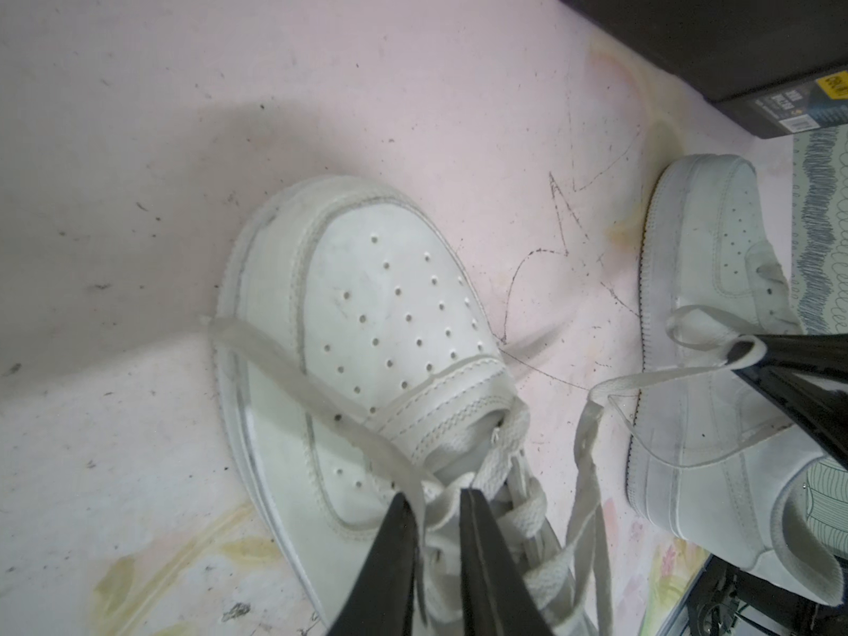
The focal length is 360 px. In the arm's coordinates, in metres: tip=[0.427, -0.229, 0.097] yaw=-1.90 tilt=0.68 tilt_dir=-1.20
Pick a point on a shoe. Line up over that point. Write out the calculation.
Shoe: pixel (369, 398)
Going straight down, the gripper lands at: (439, 511)
Gap right in the picture ≈ -0.011 m
Gap up in the picture ≈ 0.026 m
Picture right, in the arm's axes = (cos(yaw), sin(yaw)) = (cos(-1.90), sin(-1.90)) = (-0.323, -0.946)
Picture up, in the arm's axes = (-sin(yaw), cos(yaw)) = (0.946, -0.323)
Move = gap right × picture right + gap up × picture up = -0.011 × (-0.323, -0.946) + 0.026 × (0.946, -0.323) = (0.028, 0.002) m
Target = tip + move = (0.427, -0.229) + (0.028, 0.002) = (0.455, -0.227) m
Distance to move = √(0.028² + 0.002²) = 0.028 m
Lined up already (within 0.02 m)? 0.028 ≥ 0.02, so no
